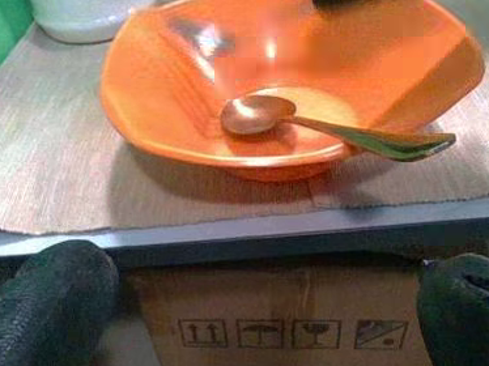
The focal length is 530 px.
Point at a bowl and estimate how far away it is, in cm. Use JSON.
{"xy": [387, 62], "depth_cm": 29.2}
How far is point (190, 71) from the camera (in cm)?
32.5
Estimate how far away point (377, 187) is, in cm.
27.9
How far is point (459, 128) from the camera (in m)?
0.313
